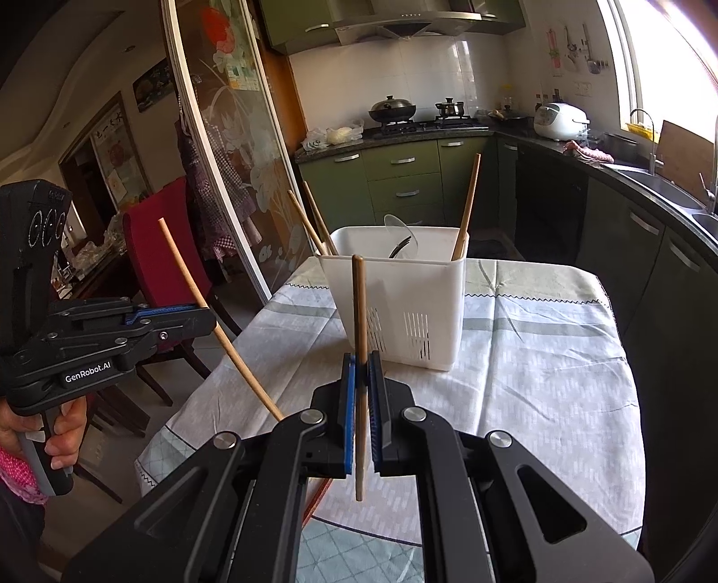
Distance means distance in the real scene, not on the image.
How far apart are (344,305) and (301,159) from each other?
1.518 m

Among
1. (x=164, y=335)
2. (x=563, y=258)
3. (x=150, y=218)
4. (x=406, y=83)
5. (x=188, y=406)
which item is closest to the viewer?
(x=164, y=335)

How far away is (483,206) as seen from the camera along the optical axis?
5.419ft

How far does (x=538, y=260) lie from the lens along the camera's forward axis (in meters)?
1.242

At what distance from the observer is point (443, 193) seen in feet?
5.314

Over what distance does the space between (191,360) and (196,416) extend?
2.729 feet

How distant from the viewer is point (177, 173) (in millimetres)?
2075

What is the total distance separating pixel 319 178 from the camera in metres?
1.597

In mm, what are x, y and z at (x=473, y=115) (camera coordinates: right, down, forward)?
(907, -1409, 1676)

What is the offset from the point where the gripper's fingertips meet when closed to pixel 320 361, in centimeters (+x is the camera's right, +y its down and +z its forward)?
(-5.0, 5.2, 23.4)

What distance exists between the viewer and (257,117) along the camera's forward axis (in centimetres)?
110.3

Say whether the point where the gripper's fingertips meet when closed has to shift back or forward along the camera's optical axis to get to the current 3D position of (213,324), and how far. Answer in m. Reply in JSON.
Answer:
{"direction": "forward", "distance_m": 0.034}

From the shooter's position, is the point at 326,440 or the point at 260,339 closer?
the point at 326,440

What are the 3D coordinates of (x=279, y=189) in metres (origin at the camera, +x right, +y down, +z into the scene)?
(-0.401, -0.556, 1.325)

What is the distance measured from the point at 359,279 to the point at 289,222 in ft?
4.666

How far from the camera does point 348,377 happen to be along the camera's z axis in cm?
10.2

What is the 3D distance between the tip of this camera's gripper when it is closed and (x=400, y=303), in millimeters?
140

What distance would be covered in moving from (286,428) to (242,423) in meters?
0.290

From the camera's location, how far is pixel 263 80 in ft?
3.657

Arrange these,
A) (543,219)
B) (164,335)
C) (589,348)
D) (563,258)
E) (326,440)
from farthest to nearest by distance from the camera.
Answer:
(543,219)
(563,258)
(589,348)
(164,335)
(326,440)

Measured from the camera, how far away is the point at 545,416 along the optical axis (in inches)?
8.78

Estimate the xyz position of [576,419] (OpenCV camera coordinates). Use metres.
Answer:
(0.237, 0.133, 0.204)

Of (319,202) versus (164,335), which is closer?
(164,335)

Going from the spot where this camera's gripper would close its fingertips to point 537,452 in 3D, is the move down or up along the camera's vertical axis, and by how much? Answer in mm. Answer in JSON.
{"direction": "down", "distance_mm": 118}

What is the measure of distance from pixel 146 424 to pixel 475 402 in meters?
1.654

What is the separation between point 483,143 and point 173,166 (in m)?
2.636

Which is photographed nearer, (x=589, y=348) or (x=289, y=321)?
(x=589, y=348)
